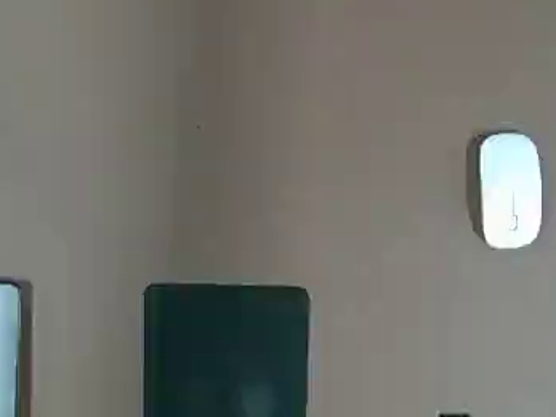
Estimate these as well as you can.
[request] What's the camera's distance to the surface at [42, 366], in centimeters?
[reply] Looks like 62.7 centimeters.
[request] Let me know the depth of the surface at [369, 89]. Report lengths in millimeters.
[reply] Roughly 608 millimeters.
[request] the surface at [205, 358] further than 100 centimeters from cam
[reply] no
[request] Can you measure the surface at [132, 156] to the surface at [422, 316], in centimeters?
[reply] The distance is about 32.9 centimeters.
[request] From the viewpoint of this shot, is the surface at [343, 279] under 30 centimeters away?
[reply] no
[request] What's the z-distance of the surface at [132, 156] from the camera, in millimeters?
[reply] It's about 614 millimeters away.
